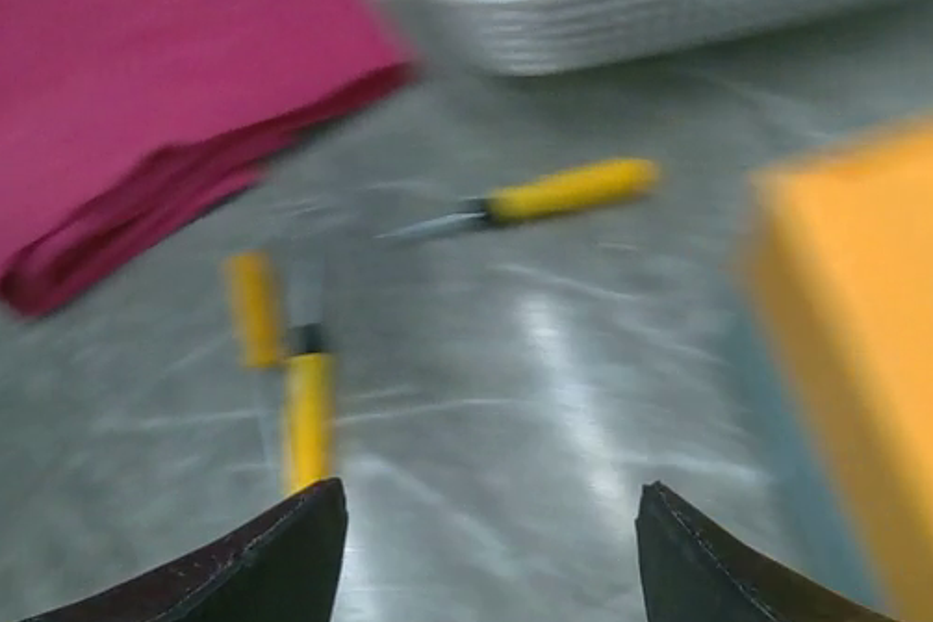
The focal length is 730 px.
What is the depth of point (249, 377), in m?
0.411
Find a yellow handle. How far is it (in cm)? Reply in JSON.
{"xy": [620, 179], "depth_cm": 40.7}
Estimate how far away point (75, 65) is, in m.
0.444
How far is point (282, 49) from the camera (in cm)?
44.4
